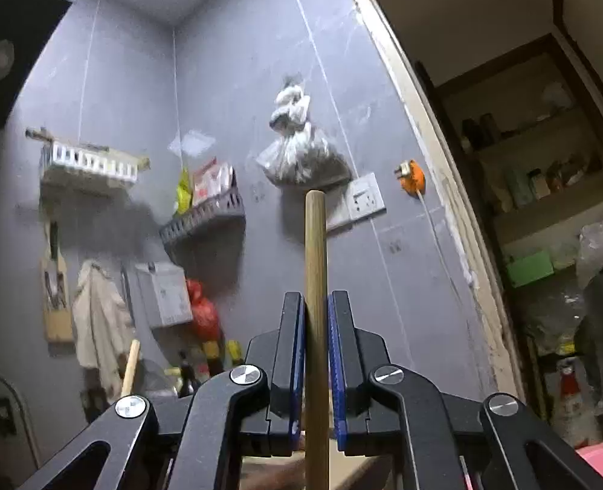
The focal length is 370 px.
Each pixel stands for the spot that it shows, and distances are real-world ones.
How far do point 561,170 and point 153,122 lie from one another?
1940 millimetres

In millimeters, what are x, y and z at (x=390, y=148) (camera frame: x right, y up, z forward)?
(197, 213, 791)

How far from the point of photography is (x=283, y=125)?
0.85 m

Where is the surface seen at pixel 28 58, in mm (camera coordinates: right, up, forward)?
(-553, 350, 521)

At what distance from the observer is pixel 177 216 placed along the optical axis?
3.279 ft

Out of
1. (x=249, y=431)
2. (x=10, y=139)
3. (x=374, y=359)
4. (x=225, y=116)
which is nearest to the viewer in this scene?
(x=249, y=431)

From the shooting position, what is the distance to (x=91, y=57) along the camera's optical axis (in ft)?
3.18

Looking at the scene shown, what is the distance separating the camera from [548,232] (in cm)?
165.0

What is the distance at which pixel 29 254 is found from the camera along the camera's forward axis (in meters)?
0.69

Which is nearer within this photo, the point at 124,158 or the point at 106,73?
the point at 124,158

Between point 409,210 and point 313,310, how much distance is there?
2.244 ft

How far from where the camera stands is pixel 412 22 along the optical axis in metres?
1.51

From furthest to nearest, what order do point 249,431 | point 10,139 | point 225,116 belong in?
point 225,116, point 10,139, point 249,431

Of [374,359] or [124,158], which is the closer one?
[374,359]

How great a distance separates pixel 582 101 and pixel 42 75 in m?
2.35

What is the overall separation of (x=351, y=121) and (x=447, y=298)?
0.46 metres

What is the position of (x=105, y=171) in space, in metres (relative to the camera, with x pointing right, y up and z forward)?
(-0.480, 0.167, 0.805)

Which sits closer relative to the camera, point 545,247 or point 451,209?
point 451,209

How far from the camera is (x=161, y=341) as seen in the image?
927 mm

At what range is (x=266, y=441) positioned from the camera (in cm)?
7.3

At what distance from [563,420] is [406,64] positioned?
5.243 feet

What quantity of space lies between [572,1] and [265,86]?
1469 millimetres

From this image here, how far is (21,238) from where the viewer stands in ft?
2.23
